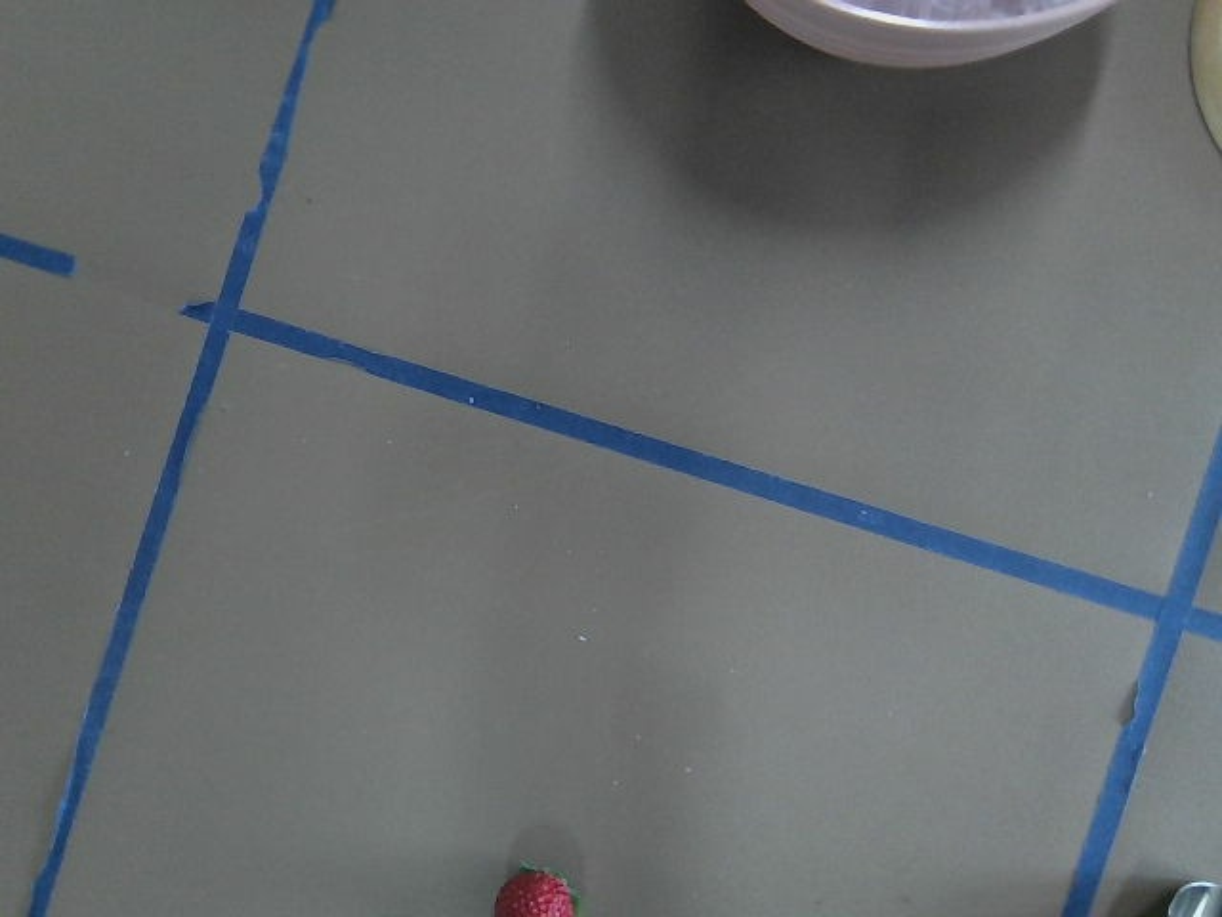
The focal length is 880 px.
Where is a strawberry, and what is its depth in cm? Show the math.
Position in the image: (524, 889)
Edge pixels: (499, 891), (571, 891)
Span in the image = 571 − 499 = 72 px
Actual span ≈ 2.8 cm
Distance from the camera = focal length × actual span ÷ span in the image = 880 × 2.8 ÷ 72 = 34.2 cm
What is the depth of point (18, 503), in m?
0.378
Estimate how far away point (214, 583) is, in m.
0.369
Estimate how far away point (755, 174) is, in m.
0.353
